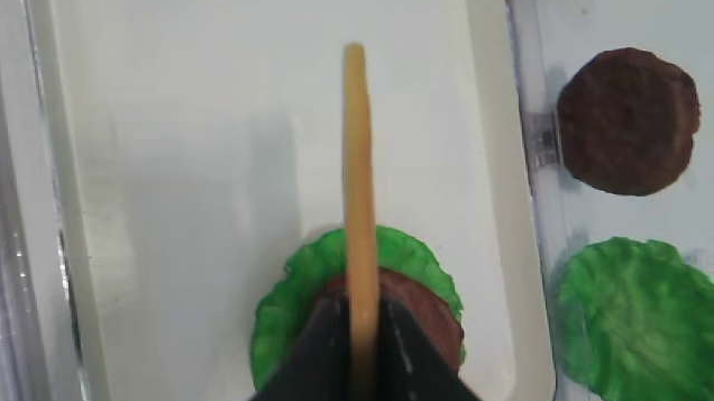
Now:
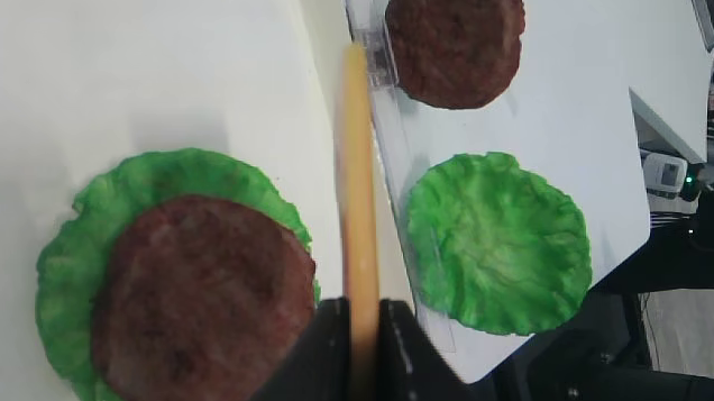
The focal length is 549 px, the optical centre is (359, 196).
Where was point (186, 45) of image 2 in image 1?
[376, 133]
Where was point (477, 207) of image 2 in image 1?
[632, 291]
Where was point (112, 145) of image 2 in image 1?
[313, 215]
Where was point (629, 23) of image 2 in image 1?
out of view
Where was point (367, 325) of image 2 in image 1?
moved
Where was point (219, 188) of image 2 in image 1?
[391, 258]
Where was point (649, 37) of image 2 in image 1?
out of view
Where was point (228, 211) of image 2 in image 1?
[397, 284]
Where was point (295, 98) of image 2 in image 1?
[462, 175]
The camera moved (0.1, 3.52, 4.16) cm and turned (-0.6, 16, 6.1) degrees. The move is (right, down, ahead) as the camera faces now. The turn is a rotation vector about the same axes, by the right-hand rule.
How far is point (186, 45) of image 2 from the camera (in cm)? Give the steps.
Same point in image 1: (376, 133)
Lens distortion: small
With the camera's turn undone = (376, 133) rotated by (0.6, -16, -6.1) degrees = (213, 132)
Shift in y = 132 − 45 = 87 px
Pixels from centre = 132 − 196 = -64 px
Depth = (focal length × move down − pixels from centre × move ahead) / shift = (549 × 3.52 − (-64) × 4.16) / 87 = (1932.48 − (-266.24)) / 87 = 2198.72 / 87 = 25.3 cm
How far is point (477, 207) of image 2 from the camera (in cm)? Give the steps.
Same point in image 1: (632, 291)
Lens distortion: small
With the camera's turn undone = (632, 291) rotated by (0.6, -16, -6.1) degrees = (467, 258)
Shift in y = 258 − 207 = 51 px
Pixels from centre = 258 − 196 = 62 px
Depth = (focal length × move down − pixels from centre × move ahead) / shift = (549 × 3.52 − 62 × 4.16) / 51 = (1932.48 − 257.92) / 51 = 1674.56 / 51 = 32.8 cm
